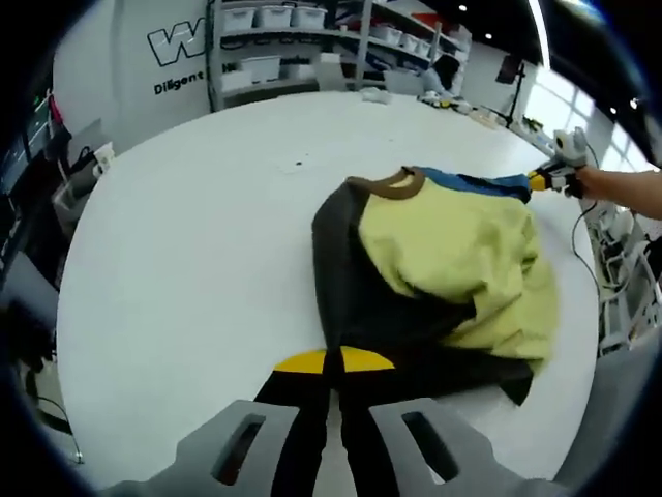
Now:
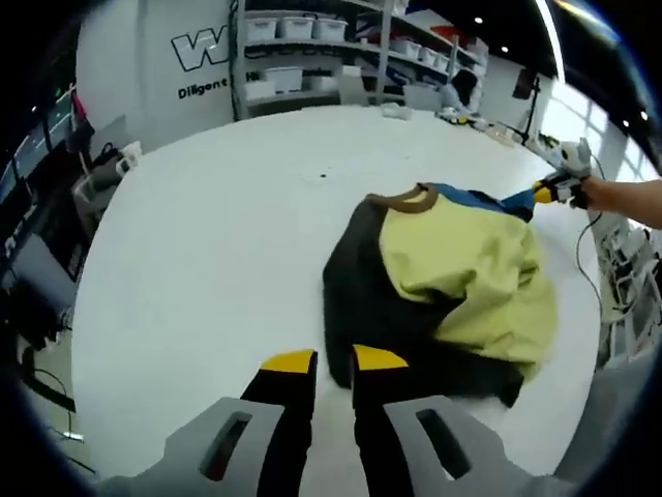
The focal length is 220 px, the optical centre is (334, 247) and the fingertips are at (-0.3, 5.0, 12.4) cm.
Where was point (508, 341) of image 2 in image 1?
[517, 339]
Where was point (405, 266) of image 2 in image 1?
[396, 258]
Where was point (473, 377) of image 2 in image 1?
[482, 376]
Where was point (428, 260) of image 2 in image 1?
[420, 249]
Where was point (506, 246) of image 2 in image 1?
[507, 237]
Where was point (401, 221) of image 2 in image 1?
[385, 206]
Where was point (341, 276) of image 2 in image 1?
[325, 271]
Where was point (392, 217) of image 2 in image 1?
[374, 203]
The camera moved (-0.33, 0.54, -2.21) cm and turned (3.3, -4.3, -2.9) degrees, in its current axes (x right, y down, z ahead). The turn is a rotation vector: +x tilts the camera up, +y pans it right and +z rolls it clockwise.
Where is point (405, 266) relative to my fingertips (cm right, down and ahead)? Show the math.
In image 1: (396, 258)
Lens distortion: small
Corrected for the turn = (396, 258) rotated by (-3.3, 4.3, 2.9) degrees = (414, 275)
Shift in x = 414 - 405 = 9 px, too small to triangulate
Depth by eye: about 21.7 cm
Right of the camera: about 7.3 cm
Down from the camera: about 2.0 cm
Offset = (right, down, depth) - fingertips = (7.3, 2.0, 21.7) - (-0.3, 5.0, 12.4) = (7.6, -3.0, 9.3) cm
Between the fingers? no
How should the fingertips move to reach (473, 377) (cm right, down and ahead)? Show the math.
In image 1: (482, 376)
Lens distortion: too large to triangulate
Depth by eye: about 13.2 cm
Right of the camera: about 11.6 cm
Down from the camera: about 10.9 cm
Offset = (right, down, depth) - fingertips = (11.6, 10.9, 13.2) - (-0.3, 5.0, 12.4) = (11.9, 5.9, 0.8) cm
Between the fingers? no
